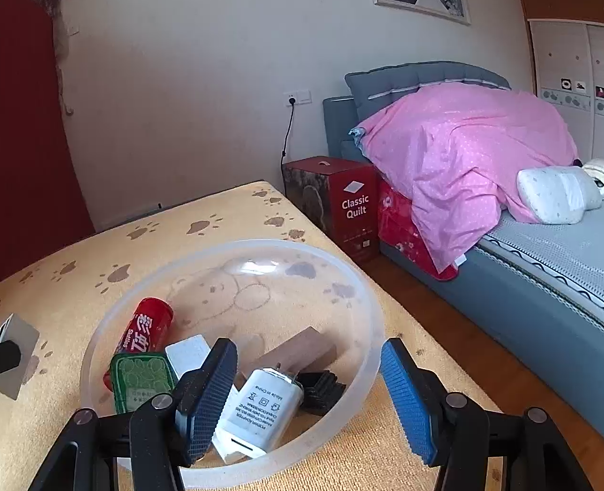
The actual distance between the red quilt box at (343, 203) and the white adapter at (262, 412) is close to 1.294 m.
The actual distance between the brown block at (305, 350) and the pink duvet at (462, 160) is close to 1.002 m.
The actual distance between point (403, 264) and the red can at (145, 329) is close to 1.338 m.
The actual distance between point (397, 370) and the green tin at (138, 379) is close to 0.149 m.
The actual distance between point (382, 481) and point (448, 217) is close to 1.072 m.
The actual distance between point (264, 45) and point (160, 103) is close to 0.680 m.
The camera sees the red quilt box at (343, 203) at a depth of 1.368 m.
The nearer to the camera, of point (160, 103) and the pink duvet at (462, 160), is the pink duvet at (462, 160).
